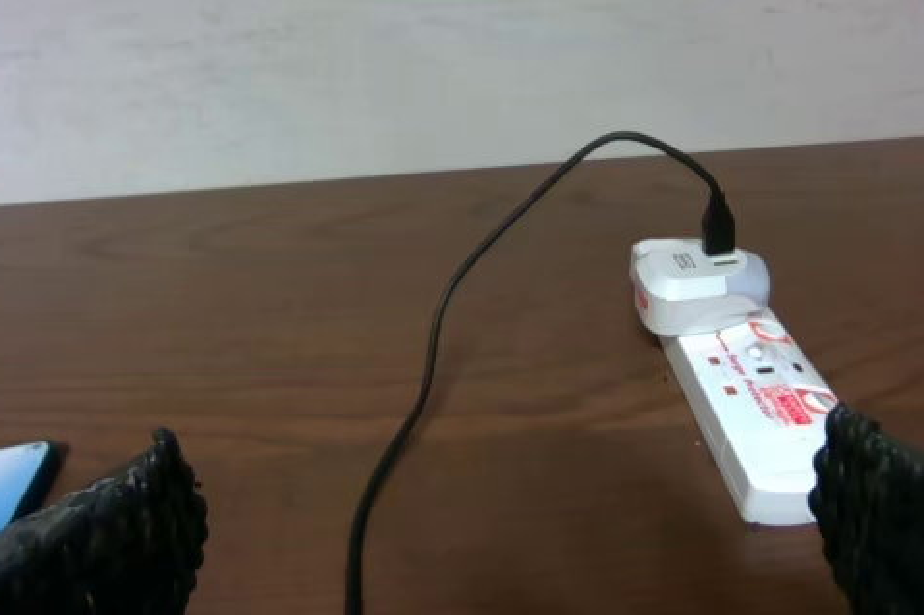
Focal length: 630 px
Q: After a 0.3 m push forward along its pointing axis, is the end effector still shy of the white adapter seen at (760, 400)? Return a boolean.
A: false
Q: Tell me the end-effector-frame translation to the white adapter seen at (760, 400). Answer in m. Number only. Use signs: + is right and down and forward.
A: 0.126, 0.110, 0.172
